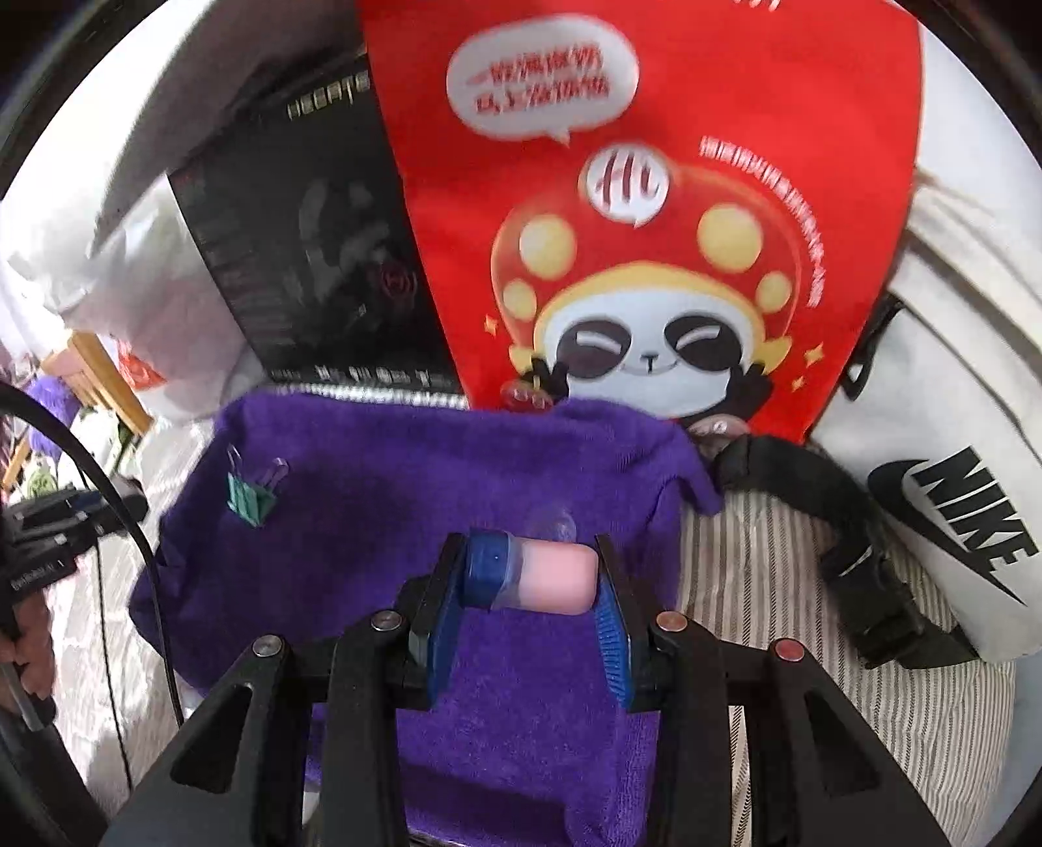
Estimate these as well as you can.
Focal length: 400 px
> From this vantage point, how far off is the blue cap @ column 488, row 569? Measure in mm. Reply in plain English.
The blue cap @ column 488, row 569 has a depth from the camera of 92 mm.
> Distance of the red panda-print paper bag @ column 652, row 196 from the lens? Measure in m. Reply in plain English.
From the lens, the red panda-print paper bag @ column 652, row 196 is about 0.132 m away.
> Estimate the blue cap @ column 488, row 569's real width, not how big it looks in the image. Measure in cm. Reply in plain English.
The physical width of the blue cap @ column 488, row 569 comes out to 1.0 cm.
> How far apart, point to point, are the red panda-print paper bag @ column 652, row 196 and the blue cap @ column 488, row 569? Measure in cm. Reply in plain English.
The actual distance between the red panda-print paper bag @ column 652, row 196 and the blue cap @ column 488, row 569 is close to 14.7 cm.
